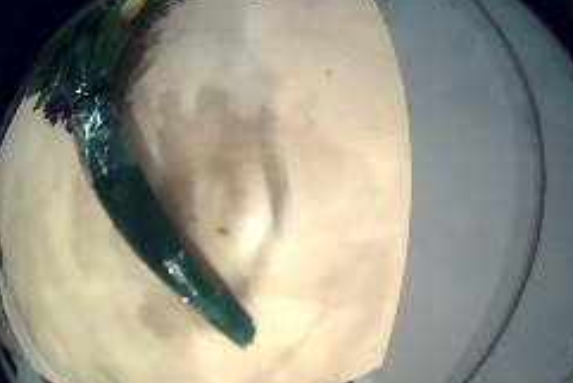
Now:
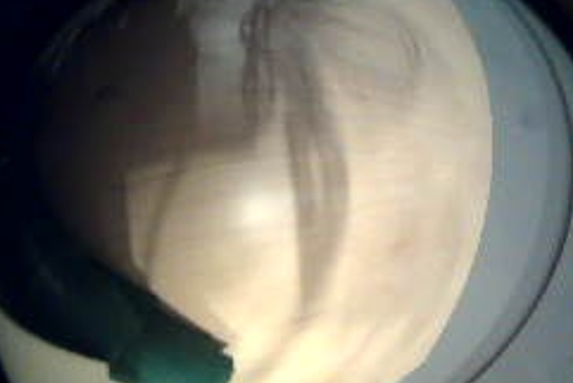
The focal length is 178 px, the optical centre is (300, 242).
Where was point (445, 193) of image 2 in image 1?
[357, 256]
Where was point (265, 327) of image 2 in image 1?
[268, 307]
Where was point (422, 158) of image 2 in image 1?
[337, 244]
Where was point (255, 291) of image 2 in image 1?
[267, 292]
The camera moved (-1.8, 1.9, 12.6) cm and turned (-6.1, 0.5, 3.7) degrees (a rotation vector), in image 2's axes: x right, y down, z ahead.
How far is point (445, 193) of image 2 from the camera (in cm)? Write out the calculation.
Same point in image 1: (357, 256)
Lens distortion: too large to triangulate
Depth by eye ≈ 8.4 cm
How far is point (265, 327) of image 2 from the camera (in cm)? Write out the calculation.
Same point in image 1: (268, 307)
Lens distortion: too large to triangulate
Depth by eye ≈ 7.1 cm
